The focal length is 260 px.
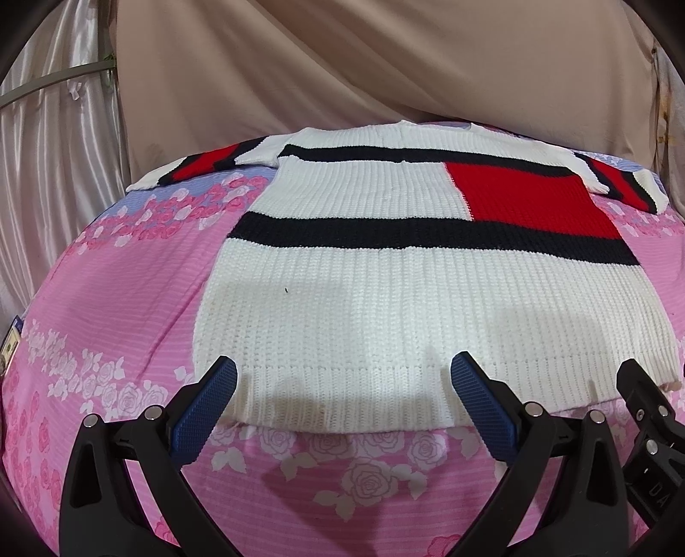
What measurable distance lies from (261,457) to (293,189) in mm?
263

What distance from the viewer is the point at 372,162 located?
12.75 inches

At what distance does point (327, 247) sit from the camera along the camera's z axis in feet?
0.681

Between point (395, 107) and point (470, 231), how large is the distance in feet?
1.462

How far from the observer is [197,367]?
140mm

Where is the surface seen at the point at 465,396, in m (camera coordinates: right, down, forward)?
(0.052, 0.048, 0.093)

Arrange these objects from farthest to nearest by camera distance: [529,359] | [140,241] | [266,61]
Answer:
[266,61] > [140,241] > [529,359]

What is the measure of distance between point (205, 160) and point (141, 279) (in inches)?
11.70

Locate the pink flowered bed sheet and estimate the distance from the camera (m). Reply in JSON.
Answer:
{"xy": [129, 300], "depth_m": 0.210}

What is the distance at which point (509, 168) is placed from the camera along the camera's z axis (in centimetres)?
29.4

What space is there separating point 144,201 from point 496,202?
559 mm

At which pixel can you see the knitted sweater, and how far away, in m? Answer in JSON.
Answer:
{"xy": [407, 300], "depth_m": 0.166}

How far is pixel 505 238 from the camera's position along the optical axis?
19.5 cm

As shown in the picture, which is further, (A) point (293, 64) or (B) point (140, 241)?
(A) point (293, 64)

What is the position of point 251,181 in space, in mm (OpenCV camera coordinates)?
(-120, -134, 328)

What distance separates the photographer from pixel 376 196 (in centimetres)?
26.0

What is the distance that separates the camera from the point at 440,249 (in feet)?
0.637

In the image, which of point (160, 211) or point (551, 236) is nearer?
point (551, 236)

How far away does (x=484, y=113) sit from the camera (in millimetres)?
426
